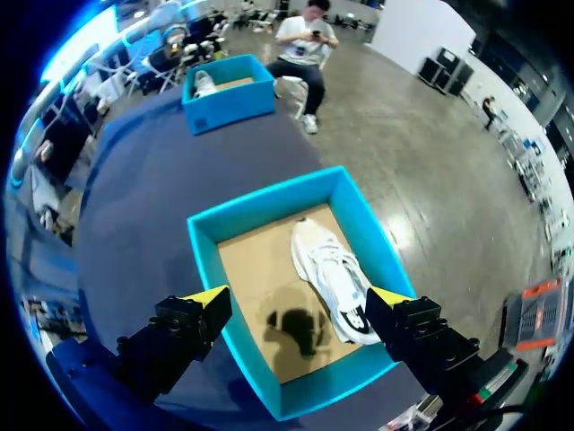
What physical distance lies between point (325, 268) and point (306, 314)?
128 mm

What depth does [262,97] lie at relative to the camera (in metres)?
0.527

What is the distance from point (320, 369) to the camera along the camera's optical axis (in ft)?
1.031

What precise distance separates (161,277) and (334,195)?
1.520 feet

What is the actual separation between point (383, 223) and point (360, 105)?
1.621m

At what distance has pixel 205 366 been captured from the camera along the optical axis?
29.1 cm

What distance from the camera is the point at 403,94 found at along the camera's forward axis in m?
2.434

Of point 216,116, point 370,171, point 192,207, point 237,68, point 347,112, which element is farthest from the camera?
point 347,112

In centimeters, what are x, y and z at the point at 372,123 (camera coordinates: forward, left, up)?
(186.5, -84.7, 112.7)

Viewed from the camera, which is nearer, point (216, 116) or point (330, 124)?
point (216, 116)

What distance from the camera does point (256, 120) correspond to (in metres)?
0.580

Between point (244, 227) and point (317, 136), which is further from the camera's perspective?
point (317, 136)

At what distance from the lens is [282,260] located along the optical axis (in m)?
0.405

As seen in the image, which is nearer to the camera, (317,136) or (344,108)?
(317,136)

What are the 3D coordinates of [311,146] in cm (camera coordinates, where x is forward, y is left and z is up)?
(55.5, -3.8, 22.9)

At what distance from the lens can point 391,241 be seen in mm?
1321

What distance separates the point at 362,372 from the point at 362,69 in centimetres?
417.8

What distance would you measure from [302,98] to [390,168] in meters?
1.228

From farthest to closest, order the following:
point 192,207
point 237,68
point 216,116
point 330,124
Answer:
point 330,124, point 237,68, point 216,116, point 192,207

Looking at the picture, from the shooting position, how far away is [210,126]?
0.536 metres

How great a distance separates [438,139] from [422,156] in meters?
0.754

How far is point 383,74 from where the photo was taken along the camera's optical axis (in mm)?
2740

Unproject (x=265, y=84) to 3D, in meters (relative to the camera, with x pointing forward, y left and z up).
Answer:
(0.483, 0.110, 0.433)
